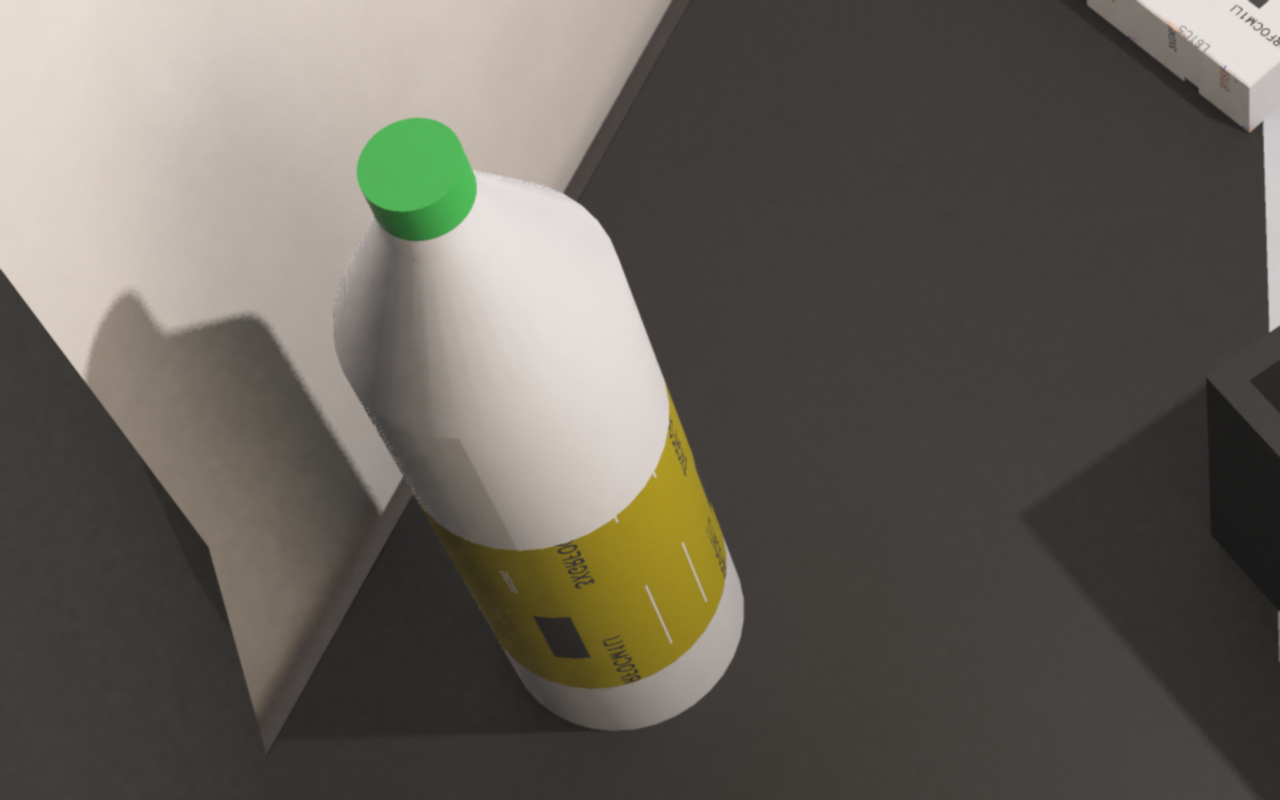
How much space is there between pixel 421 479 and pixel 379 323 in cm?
7.0

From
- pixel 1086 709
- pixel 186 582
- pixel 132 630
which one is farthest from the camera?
pixel 1086 709

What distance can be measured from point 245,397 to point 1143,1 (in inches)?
14.72

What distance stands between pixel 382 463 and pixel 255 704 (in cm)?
10.4

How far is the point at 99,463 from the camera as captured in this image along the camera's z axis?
864 millimetres

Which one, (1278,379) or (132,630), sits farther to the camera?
(1278,379)

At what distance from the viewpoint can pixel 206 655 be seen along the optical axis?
916 millimetres

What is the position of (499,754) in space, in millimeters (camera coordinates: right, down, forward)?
(-50, 127, 1048)

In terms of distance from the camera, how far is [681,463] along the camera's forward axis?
941mm

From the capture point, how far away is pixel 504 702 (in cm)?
105.7

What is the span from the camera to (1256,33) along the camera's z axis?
109.2cm

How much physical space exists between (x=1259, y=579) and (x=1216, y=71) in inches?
7.94

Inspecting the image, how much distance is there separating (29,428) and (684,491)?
0.241m

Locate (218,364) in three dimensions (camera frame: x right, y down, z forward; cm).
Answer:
(-14.1, -1.2, 97.9)

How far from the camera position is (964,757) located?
3.331ft

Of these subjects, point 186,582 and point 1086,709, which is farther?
point 1086,709

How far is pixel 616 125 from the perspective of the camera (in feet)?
3.972

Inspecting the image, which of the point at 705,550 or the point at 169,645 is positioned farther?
the point at 705,550

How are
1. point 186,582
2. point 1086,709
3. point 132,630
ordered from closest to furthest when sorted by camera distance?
point 132,630 → point 186,582 → point 1086,709

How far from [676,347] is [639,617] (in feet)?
0.562

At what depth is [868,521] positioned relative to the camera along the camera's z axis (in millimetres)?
1064

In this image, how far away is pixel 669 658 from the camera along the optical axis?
1.004 meters

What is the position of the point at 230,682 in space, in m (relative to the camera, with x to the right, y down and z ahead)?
(-0.132, 0.091, 0.940)
